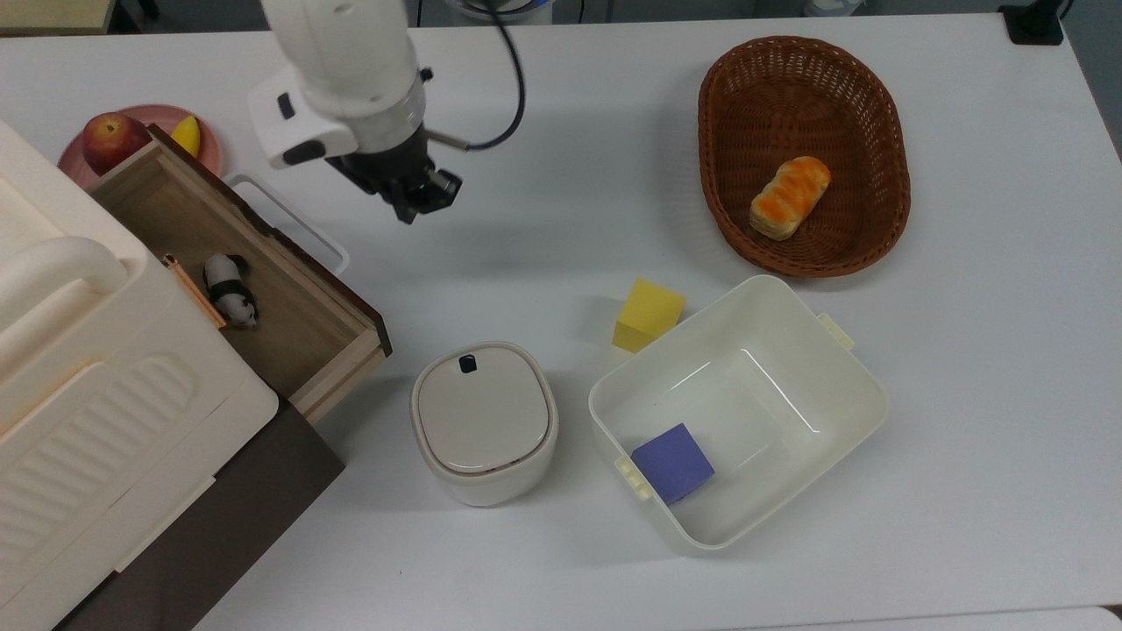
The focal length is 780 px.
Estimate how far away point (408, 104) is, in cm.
56.8
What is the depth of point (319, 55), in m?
0.486
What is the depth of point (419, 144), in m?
0.636
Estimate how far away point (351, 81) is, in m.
0.513
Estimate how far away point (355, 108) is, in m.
0.542
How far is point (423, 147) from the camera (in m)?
0.650
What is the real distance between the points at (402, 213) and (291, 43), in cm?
28.6
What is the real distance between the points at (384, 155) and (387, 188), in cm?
10.8
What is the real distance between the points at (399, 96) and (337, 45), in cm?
7.9
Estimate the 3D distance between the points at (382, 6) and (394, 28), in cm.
2.3
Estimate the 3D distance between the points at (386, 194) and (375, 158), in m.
0.119
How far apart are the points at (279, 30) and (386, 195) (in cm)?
26.3
